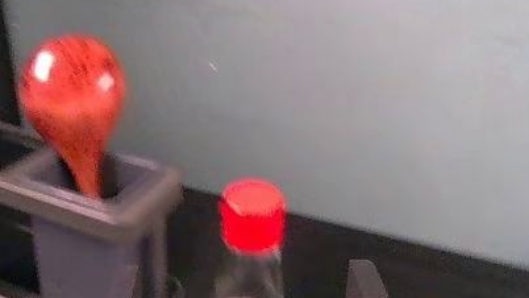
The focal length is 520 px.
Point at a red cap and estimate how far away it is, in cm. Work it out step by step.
Location: (251, 202)
Endpoints: (252, 179), (252, 252)
Span in the image = 252 - 179 = 73 px
Real span ≈ 3.5 cm
Depth = focal length * real span / span in the image = 520 * 3.5 / 73 = 24.9 cm
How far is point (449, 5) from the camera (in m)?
0.698
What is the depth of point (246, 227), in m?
0.238
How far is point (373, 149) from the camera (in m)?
0.808
